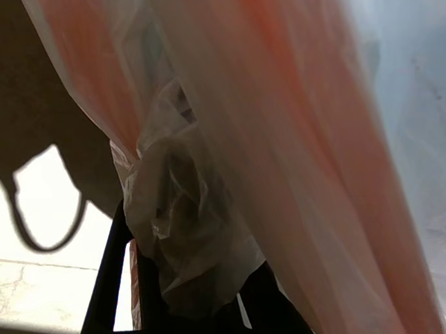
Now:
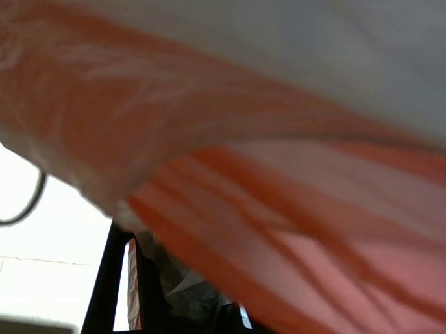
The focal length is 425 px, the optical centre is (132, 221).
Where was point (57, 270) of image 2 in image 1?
[78, 276]
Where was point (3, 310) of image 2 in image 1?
[25, 318]
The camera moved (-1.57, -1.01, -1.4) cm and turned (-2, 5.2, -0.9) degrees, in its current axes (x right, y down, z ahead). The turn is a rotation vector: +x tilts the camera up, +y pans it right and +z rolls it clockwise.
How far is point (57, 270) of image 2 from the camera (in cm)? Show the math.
Same point in image 1: (78, 276)
Lens distortion: small
With the camera's turn undone = (78, 276) rotated by (2, -5.2, 0.9) degrees = (38, 261)
Parallax in x = 38 − 57 = -19 px
Pixels from centre = 38 − 132 = -94 px
Depth = (focal length × move right − pixels from centre × move ahead) ÷ parallax = (425 × (-1.57) − (-94) × (-1.4)) ÷ (-19) = (-667.25 − 131.6) ÷ (-19) = -798.85 ÷ (-19) = 42.0 cm
